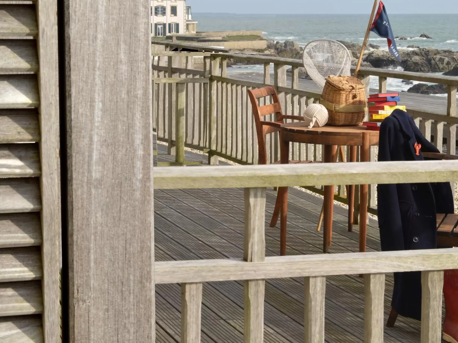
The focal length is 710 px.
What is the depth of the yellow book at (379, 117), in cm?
414.1
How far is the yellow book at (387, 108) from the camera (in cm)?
412.5
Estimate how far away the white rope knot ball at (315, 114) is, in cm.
420.7
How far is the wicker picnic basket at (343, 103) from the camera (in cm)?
425.8
